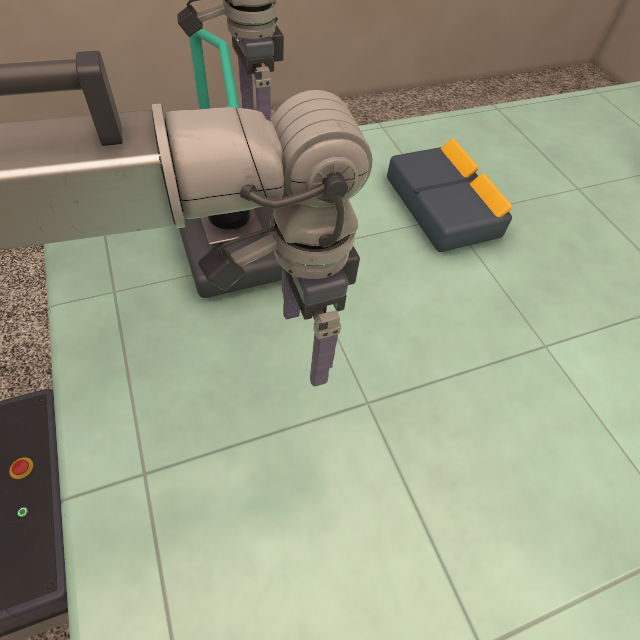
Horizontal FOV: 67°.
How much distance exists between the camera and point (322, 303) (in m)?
0.414

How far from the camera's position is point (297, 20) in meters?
2.146

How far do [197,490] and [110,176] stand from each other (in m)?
0.423

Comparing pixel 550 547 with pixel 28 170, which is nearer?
pixel 28 170

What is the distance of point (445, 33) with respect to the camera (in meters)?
2.449

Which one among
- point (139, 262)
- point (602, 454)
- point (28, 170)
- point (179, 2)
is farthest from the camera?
point (179, 2)

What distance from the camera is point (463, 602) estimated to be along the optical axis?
0.536 metres

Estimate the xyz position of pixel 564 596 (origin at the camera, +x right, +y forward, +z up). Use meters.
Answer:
(0.274, 0.546, -0.310)

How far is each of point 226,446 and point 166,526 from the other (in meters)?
0.113

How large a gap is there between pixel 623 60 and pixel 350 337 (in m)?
3.024

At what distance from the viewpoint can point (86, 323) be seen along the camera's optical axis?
2.355ft

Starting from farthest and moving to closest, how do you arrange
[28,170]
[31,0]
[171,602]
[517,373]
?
[31,0]
[517,373]
[171,602]
[28,170]

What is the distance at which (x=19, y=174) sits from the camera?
0.870 ft

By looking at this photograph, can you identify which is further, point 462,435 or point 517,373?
point 517,373

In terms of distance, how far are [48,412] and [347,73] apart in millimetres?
2087

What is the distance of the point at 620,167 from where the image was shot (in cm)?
103.8

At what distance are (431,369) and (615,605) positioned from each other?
13.45 inches

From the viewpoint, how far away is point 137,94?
2.152 meters

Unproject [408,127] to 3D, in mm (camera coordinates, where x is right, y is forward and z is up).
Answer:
(195, 1074, 425)

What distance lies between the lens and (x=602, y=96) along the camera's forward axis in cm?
121.1

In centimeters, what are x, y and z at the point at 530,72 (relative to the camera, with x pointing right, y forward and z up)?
(122.1, 282.1, 143.6)

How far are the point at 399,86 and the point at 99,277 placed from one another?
7.572ft

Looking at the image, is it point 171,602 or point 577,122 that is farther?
point 577,122
